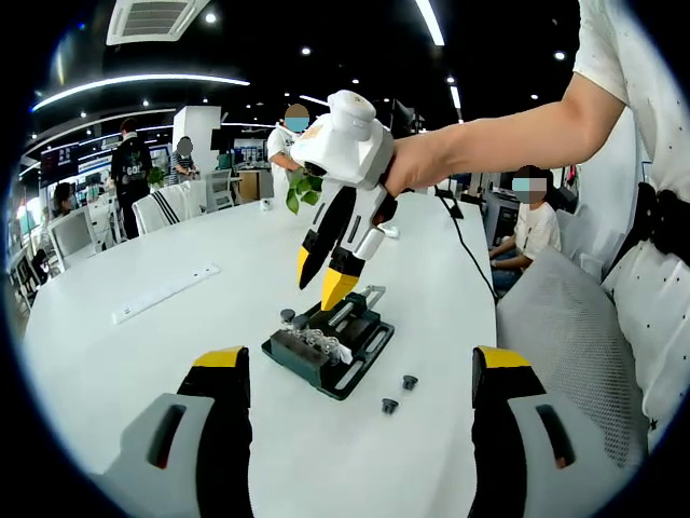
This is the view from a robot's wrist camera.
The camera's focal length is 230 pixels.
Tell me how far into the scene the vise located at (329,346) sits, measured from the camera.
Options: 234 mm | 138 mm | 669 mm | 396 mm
234 mm
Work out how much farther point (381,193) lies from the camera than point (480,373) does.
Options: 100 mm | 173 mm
100 mm
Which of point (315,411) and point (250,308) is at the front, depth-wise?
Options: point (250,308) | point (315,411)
point (315,411)
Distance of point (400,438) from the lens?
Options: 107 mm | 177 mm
177 mm
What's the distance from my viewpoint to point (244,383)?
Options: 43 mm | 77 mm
77 mm
